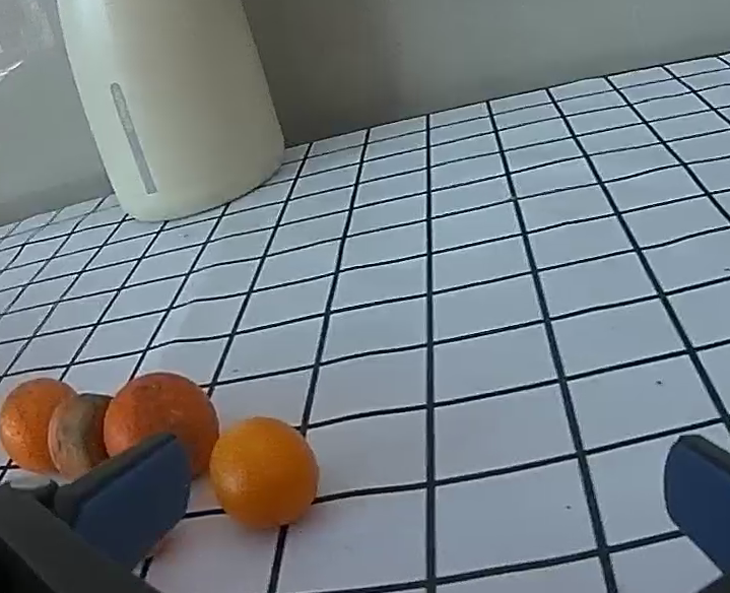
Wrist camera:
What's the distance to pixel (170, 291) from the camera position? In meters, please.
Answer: about 0.417 meters
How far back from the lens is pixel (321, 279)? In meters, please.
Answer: about 0.378 meters
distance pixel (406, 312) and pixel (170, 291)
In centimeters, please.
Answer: about 15.6 centimeters
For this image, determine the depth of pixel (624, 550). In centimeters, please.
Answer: about 18.5 centimeters
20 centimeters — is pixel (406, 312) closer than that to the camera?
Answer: nope
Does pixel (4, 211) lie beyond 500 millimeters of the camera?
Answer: yep
